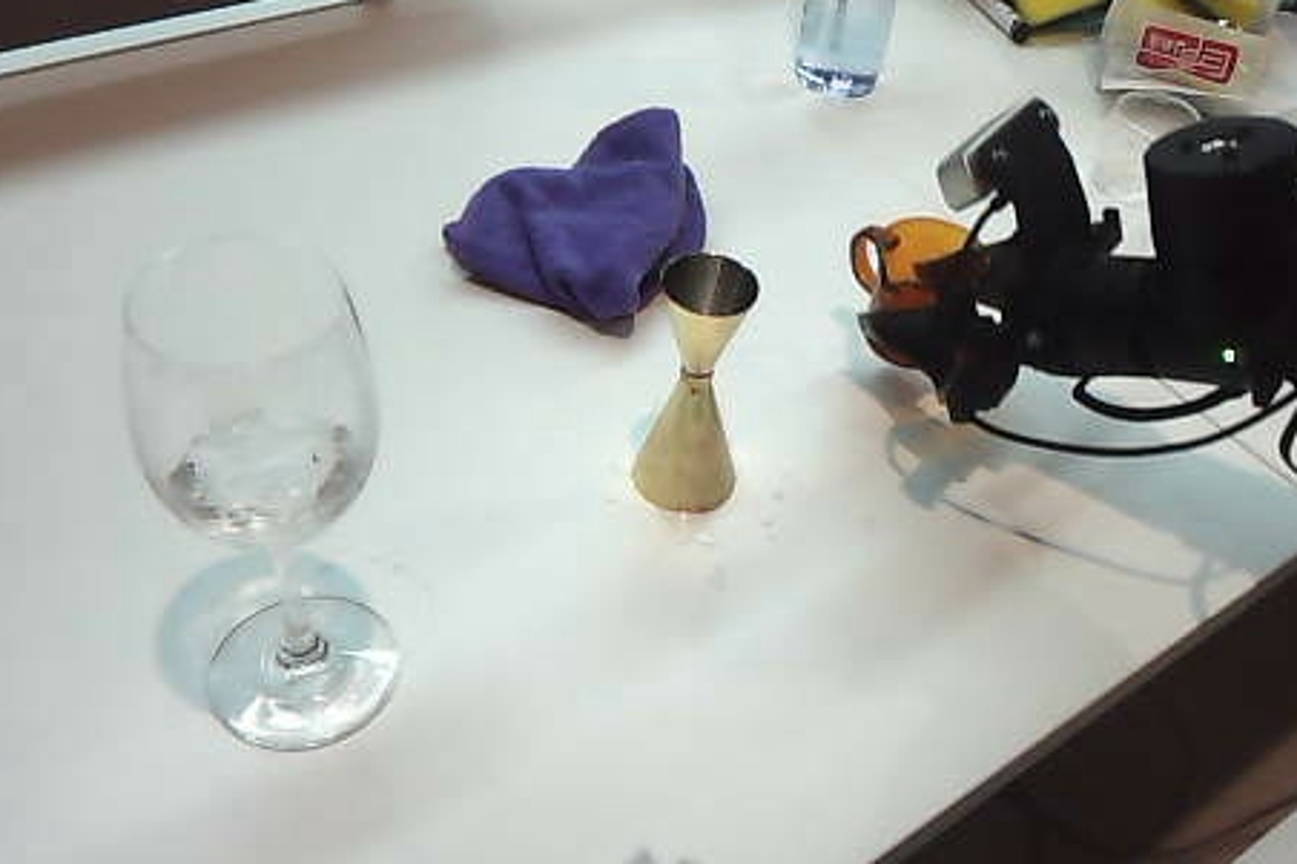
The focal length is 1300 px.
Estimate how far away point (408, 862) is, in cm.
49.7
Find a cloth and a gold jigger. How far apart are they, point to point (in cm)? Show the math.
Cloth: at (578, 236), depth: about 72.7 cm
Gold jigger: at (681, 472), depth: about 62.9 cm
Difference in the image plane: about 14.3 cm
Depth difference = 72.7 - 62.9 = 9.8 cm
Distance = sqrt(difference in the image plane^2 + depth difference^2) = sqrt(14.3^2 + 9.8^2) = 17.3 cm
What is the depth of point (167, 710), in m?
0.53
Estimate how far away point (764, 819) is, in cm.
52.9
